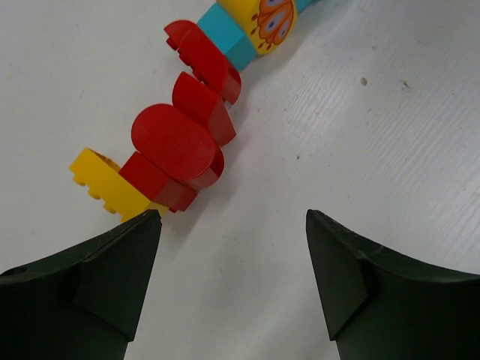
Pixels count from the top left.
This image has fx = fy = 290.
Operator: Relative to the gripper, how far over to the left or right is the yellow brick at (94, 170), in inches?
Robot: left by 3.6
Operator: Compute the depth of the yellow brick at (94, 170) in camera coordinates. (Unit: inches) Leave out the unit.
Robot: 7.6
